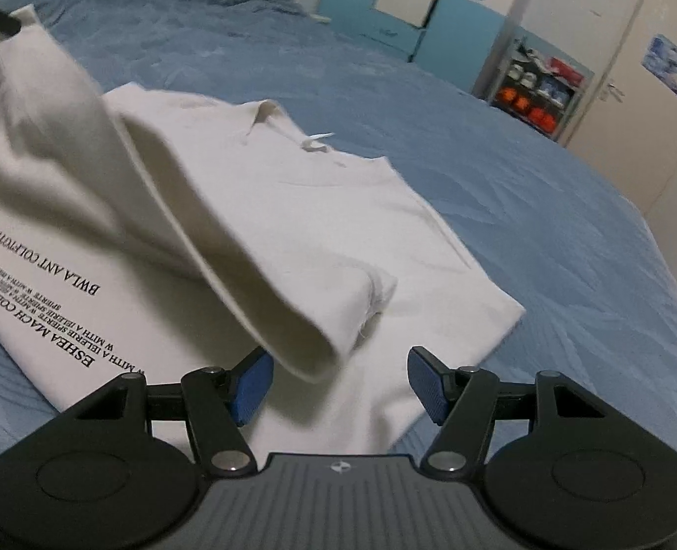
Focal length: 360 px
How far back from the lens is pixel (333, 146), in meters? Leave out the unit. 0.403
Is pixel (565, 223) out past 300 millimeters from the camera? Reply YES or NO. YES
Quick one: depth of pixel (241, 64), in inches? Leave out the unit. 23.2
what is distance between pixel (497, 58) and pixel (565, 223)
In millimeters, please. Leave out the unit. 1774
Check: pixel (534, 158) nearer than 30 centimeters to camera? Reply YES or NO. NO
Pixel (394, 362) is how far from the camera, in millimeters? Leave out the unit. 197
